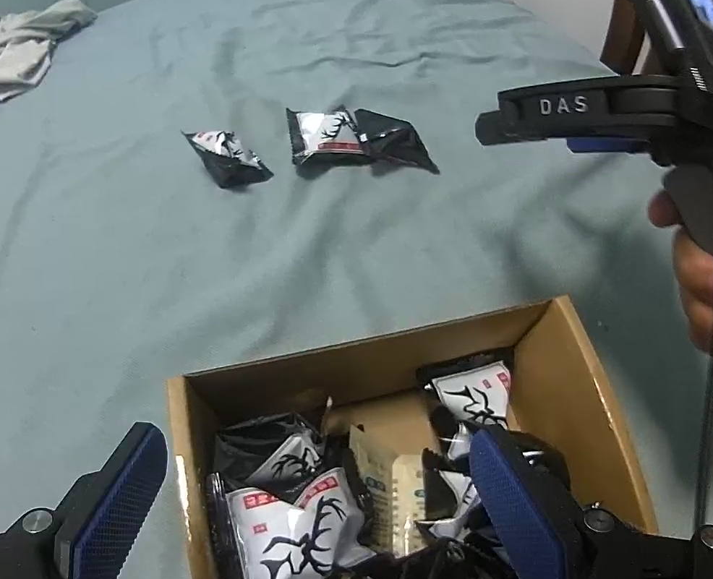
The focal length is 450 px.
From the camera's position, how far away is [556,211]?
1.074 ft

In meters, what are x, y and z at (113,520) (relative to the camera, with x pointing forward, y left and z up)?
(0.072, 0.049, -0.047)

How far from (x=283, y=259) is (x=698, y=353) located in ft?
1.03

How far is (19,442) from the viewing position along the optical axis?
202 millimetres

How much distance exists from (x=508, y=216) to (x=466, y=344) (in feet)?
0.51

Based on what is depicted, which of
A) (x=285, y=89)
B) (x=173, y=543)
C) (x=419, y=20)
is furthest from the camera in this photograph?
(x=419, y=20)

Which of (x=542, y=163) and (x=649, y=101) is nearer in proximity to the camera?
(x=649, y=101)

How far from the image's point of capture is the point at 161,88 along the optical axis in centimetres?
42.0

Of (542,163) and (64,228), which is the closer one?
(64,228)

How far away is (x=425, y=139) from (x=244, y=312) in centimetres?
22.0

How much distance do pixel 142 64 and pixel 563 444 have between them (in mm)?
580

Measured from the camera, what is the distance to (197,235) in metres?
0.30

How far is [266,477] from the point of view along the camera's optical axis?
0.16 metres

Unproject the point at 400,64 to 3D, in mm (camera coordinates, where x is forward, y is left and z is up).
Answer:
(449, -52, 248)

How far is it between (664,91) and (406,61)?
0.39 meters

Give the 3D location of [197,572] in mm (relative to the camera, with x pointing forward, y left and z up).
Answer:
(120, 51, -94)

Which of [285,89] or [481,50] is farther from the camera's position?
[481,50]

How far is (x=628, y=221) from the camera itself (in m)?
0.33

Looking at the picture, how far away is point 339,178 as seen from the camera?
0.33m

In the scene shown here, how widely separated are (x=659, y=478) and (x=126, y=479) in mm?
284

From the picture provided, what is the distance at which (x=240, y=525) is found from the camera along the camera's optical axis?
0.14 metres

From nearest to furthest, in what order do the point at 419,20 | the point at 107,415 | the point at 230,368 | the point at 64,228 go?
the point at 230,368 < the point at 107,415 < the point at 64,228 < the point at 419,20

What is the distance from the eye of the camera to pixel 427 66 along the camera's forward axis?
1.482ft
